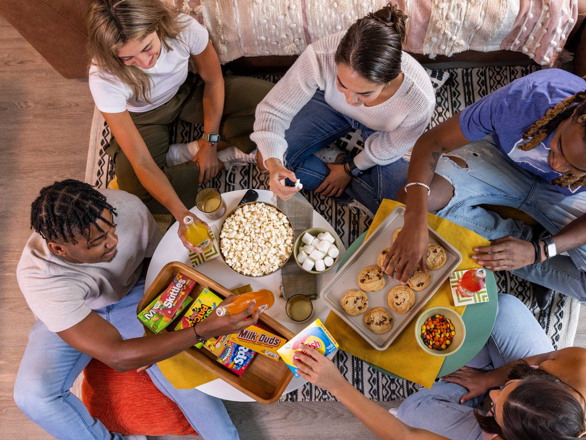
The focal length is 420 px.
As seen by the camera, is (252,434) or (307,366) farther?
(252,434)

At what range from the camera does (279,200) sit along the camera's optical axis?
1725mm

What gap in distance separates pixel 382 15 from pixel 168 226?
52.9 inches

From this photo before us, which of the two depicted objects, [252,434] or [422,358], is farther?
[252,434]

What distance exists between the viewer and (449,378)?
1.81 meters

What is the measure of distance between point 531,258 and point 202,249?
1.35m

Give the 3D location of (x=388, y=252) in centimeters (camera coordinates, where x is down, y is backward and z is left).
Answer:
(12, -157, -36)

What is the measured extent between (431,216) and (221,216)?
33.4 inches

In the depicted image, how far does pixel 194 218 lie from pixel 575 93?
1.42m

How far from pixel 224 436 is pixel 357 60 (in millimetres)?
1704

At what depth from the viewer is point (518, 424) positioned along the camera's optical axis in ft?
3.98

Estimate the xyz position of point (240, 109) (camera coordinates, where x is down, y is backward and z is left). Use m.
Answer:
(-0.57, -2.18, 0.27)

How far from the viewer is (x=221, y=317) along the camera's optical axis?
56.5 inches

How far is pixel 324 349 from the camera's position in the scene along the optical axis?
1.43 metres

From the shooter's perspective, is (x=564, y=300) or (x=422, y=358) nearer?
(x=422, y=358)

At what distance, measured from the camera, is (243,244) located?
5.25 ft

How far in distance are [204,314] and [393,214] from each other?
816mm

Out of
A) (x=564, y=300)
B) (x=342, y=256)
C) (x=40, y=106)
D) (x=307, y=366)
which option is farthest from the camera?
(x=40, y=106)

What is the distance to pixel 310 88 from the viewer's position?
1.77 meters

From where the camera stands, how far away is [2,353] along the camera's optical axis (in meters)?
2.35

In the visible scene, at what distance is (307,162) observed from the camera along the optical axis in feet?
6.99

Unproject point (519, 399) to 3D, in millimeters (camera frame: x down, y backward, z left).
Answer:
(542, -1237, -687)

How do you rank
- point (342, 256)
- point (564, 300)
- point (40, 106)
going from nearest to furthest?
1. point (342, 256)
2. point (564, 300)
3. point (40, 106)
